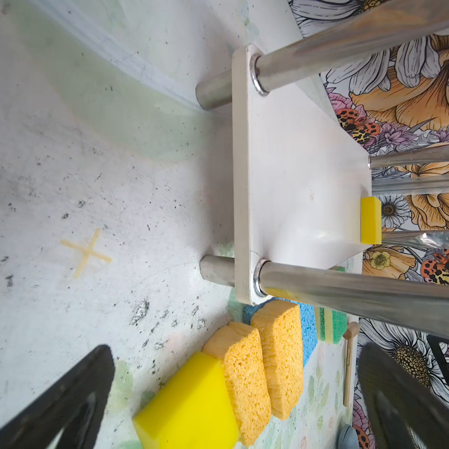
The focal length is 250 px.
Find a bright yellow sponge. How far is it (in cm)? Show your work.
Pixel: (188, 417)
Edge pixels: (132, 422), (228, 396)
Span in pixels = sqrt((228 - 132)**2 + (422 - 396)**2) = 99 px
Real span ~ 8.0 cm
Distance = focal length * real span / span in pixels = 250 * 8.0 / 99 = 20.2 cm
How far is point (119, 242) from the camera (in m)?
0.18
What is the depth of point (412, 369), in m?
0.69
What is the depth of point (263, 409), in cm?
27.0
